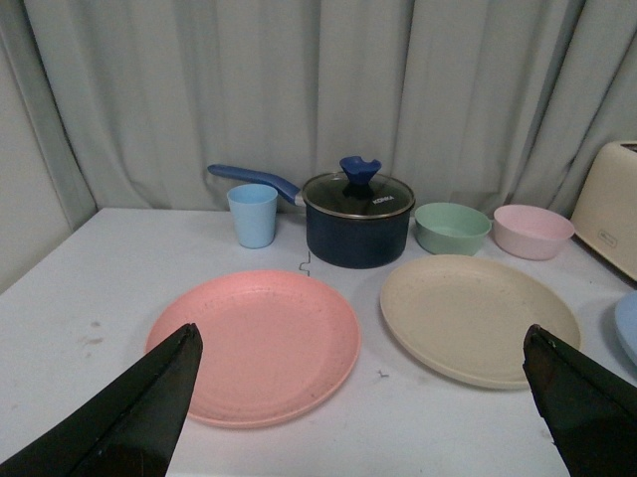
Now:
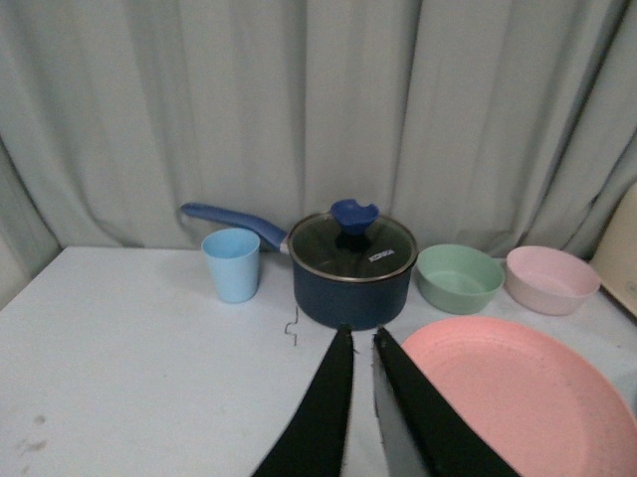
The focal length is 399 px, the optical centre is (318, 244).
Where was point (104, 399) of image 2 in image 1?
[147, 312]
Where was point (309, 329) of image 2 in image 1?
[319, 267]
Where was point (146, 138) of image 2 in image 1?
[182, 103]
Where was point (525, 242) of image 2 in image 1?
[511, 202]
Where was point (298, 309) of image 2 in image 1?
[310, 253]
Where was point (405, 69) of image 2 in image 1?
[402, 42]
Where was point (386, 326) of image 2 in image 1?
[388, 265]
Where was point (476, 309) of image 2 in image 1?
[466, 253]
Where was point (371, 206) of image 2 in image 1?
[374, 161]
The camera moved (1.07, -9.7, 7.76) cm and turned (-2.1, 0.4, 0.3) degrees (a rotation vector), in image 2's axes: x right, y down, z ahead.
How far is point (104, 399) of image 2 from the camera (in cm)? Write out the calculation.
Same point in image 1: (147, 312)
Lens distortion: small
Without the rotation = (147, 312) rotated by (2.1, -0.4, -0.3) degrees = (145, 298)
Parallax in y = 298 - 399 = -101 px
Pixels from centre = 298 - 244 = 54 px
Depth = (focal length * move down - pixels from centre * move ahead) / parallax = (399 * (-9.7) - 54 * 7.76) / (-101) = (-3870.3 - 419.04) / (-101) = -4289.34 / (-101) = 42.5 cm
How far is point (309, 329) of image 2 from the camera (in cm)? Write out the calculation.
Same point in image 1: (319, 267)
Lens distortion: small
Without the rotation = (319, 267) rotated by (2.1, -0.4, -0.3) degrees = (316, 252)
Parallax in y = 252 - 329 = -77 px
Pixels from centre = 252 - 244 = 8 px
Depth = (focal length * move down - pixels from centre * move ahead) / parallax = (399 * (-9.7) - 8 * 7.76) / (-77) = (-3870.3 - 62.08) / (-77) = -3932.38 / (-77) = 51.1 cm
